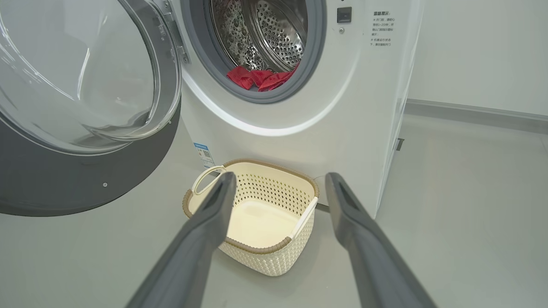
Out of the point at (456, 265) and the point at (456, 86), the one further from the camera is the point at (456, 86).
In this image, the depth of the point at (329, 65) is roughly forty-three centimetres.
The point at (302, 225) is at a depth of forty-three centimetres.
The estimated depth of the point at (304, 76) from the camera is forty-six centimetres.
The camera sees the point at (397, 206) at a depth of sixty centimetres.
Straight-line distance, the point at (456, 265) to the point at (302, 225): thirty-four centimetres.
